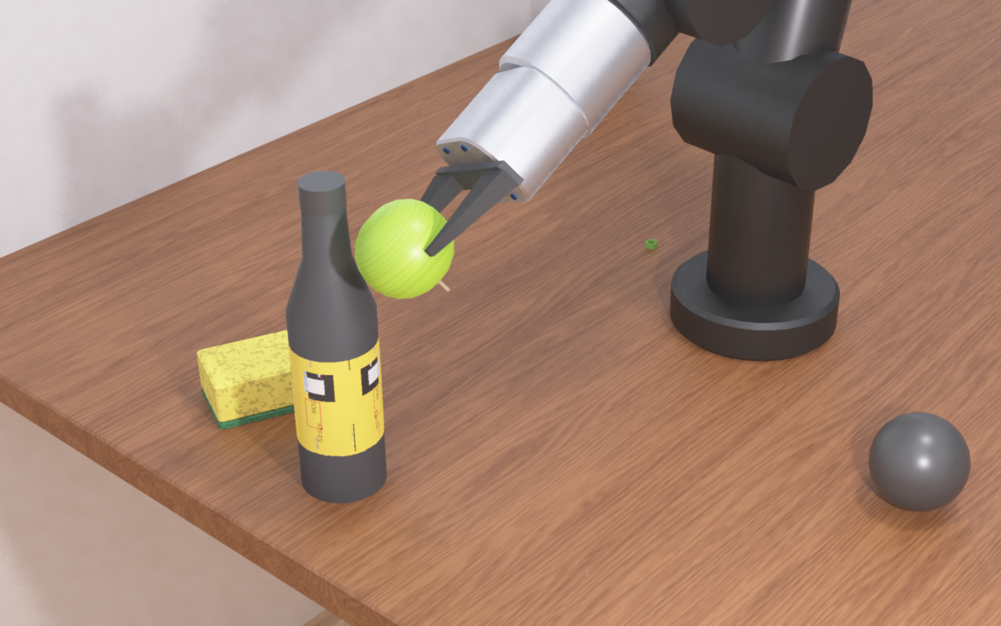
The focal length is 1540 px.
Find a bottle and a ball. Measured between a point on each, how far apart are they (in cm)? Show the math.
Bottle: at (334, 353), depth ≈ 99.5 cm
Ball: at (919, 462), depth ≈ 100.4 cm
Difference across the image ≈ 38.7 cm
Depth difference = 100.4 − 99.5 = 0.9 cm
Distance = √(difference across the image² + depth difference²) = √(38.7² + 0.9²) = 38.7 cm
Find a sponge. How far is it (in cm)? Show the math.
Location: (247, 379)
Opposite edges: (239, 341), (257, 420)
Span in pixels = √((257 − 239)² + (420 − 341)²) = 81 px
True span ≈ 6.3 cm
Distance = focal length × true span / span in pixels = 1540 × 6.3 / 81 = 119.8 cm
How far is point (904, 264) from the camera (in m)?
1.337
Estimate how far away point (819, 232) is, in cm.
138.8
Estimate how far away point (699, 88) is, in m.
1.145
